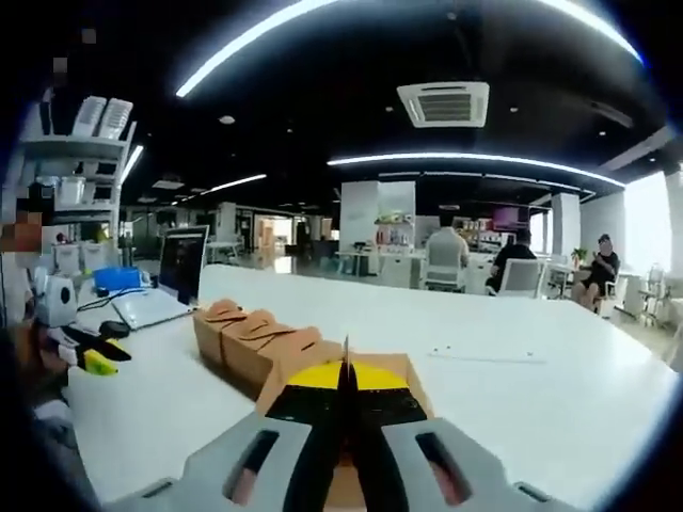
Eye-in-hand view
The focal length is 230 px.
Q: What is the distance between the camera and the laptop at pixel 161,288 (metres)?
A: 0.65
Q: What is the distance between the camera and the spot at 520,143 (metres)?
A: 2.28
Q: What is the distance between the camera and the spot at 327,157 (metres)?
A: 3.88
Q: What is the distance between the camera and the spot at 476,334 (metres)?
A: 0.49
